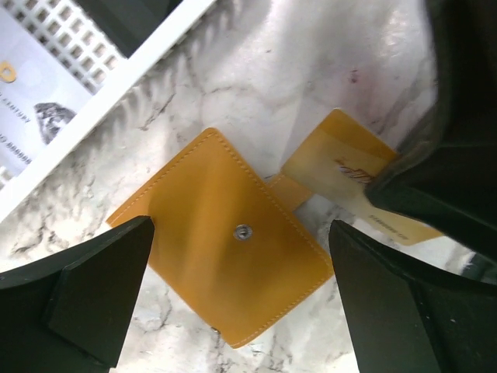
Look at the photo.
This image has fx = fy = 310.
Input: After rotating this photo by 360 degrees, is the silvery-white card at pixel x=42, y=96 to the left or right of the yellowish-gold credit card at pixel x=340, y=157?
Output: left
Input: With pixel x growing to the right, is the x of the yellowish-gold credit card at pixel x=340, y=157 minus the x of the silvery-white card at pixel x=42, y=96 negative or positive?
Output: positive
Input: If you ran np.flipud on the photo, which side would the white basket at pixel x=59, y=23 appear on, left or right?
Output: left
